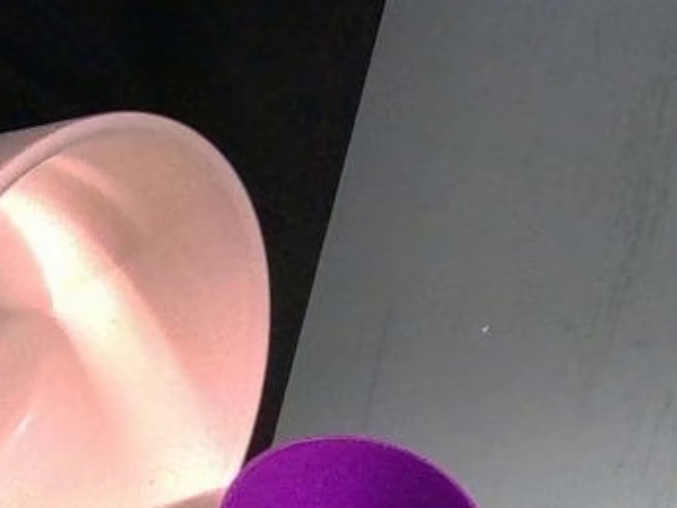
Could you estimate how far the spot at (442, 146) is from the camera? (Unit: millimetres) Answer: The depth is 762 millimetres.
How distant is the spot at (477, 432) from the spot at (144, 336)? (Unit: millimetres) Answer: ~506 millimetres
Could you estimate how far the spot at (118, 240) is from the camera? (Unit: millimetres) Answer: I'd say 222 millimetres.
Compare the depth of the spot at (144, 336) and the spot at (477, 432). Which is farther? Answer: That's the spot at (477, 432).
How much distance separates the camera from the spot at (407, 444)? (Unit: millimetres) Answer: Its depth is about 708 millimetres.
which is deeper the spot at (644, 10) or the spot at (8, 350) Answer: It would be the spot at (644, 10).
